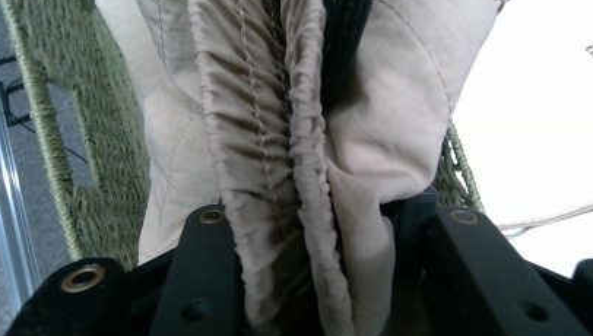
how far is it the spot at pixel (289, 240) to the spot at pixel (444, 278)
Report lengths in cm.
Around 3.5cm.
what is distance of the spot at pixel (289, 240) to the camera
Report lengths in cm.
Around 7.1cm.
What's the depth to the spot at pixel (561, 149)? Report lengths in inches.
Around 11.8in.
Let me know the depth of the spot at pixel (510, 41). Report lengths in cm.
Around 31.8cm.
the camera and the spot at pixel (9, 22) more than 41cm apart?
No.
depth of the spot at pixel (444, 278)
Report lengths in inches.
Around 2.7in.
